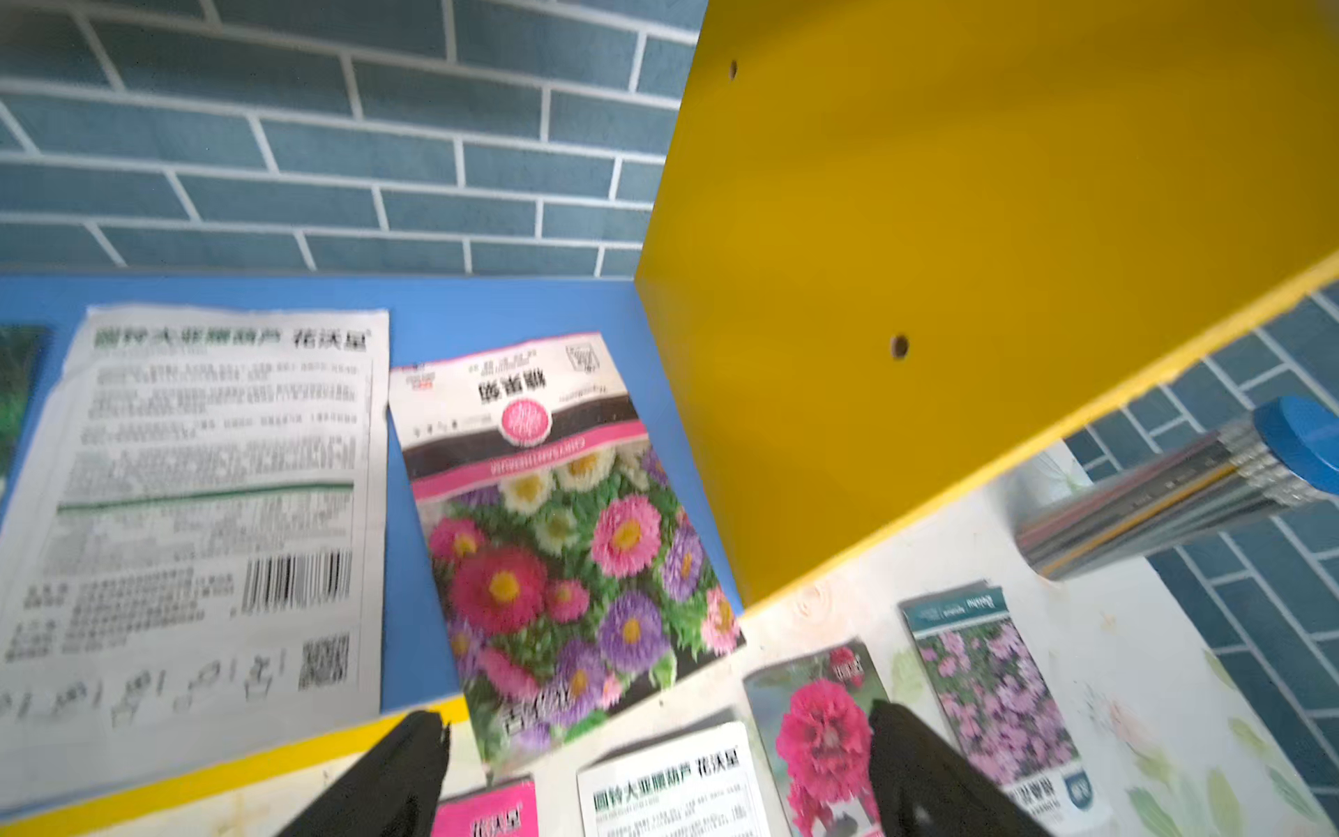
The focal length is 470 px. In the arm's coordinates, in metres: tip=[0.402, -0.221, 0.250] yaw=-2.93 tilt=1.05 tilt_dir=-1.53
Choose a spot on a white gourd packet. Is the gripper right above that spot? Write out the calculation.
White gourd packet: pixel (203, 492)
Spot straight below the gripper: (579, 735)
Offset right in the picture ≈ -0.149 m
Offset up in the picture ≈ 0.074 m
Picture right, in the arm's axes = (cos(yaw), sin(yaw)) = (cos(-2.93), sin(-2.93)) = (-0.978, -0.210)
Picture up, in the arm's axes = (-sin(yaw), cos(yaw)) = (0.210, -0.978)
Move = offset right × picture right + offset up × picture up = -0.149 × (-0.978, -0.210) + 0.074 × (0.210, -0.978) = (0.161, -0.041) m
Goal = tip + move = (0.402, -0.221) + (0.161, -0.041) = (0.563, -0.262) m
Distance to move = √(0.161² + (-0.041)²) = 0.166 m
Lined up (within 0.02 m)? 0.166 ≥ 0.02, so no
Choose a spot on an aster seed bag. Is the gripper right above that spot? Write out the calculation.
Aster seed bag: pixel (572, 537)
Spot straight below the gripper: (579, 735)
Offset right in the picture ≈ -0.009 m
Offset up in the picture ≈ 0.072 m
Picture right, in the arm's axes = (cos(yaw), sin(yaw)) = (cos(-2.93), sin(-2.93)) = (-0.978, -0.210)
Picture up, in the arm's axes = (-sin(yaw), cos(yaw)) = (0.210, -0.978)
Move = offset right × picture right + offset up × picture up = -0.009 × (-0.978, -0.210) + 0.072 × (0.210, -0.978) = (0.024, -0.069) m
Goal = tip + move = (0.402, -0.221) + (0.024, -0.069) = (0.426, -0.290) m
Distance to move = √(0.024² + (-0.069)²) = 0.073 m
Lined up (within 0.02 m)? 0.073 ≥ 0.02, so no
